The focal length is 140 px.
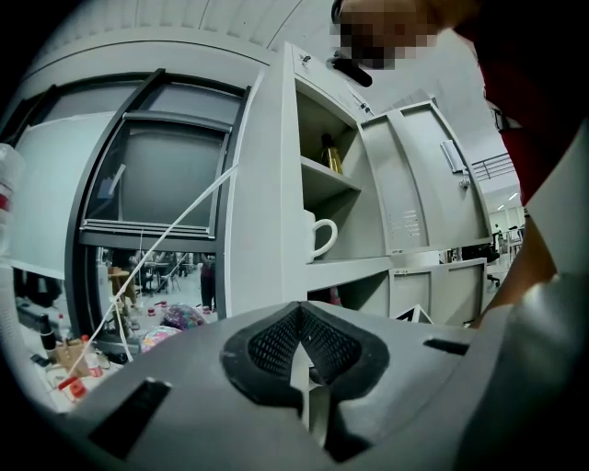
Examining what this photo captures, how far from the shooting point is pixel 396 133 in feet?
0.957

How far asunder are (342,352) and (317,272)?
0.109 meters

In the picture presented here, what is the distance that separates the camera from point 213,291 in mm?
803

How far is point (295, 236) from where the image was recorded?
0.502ft

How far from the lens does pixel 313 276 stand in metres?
0.159

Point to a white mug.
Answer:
(315, 236)

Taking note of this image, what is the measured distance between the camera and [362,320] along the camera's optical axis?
2.67 inches

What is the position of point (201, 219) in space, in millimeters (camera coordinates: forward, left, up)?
(729, 558, 85)

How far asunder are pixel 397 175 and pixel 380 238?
6.87 inches

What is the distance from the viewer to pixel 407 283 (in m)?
0.264

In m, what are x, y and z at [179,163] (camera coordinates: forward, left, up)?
(0.733, 0.796, 0.488)

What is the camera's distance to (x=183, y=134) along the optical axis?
725 millimetres

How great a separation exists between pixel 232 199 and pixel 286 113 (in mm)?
440

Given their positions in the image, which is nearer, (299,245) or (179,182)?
(299,245)

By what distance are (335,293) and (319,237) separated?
244 millimetres

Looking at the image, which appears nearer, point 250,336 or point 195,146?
point 250,336

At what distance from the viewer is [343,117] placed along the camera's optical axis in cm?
34.4

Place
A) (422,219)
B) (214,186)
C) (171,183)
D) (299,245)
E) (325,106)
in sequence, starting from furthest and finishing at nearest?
(171,183) > (214,186) > (325,106) > (422,219) > (299,245)
